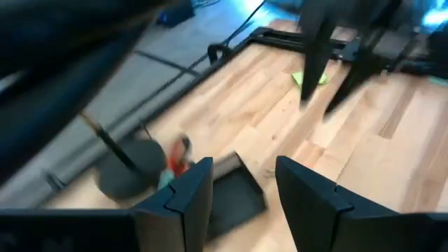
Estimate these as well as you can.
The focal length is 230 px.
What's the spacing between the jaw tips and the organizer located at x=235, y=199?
approx. 32.0 centimetres
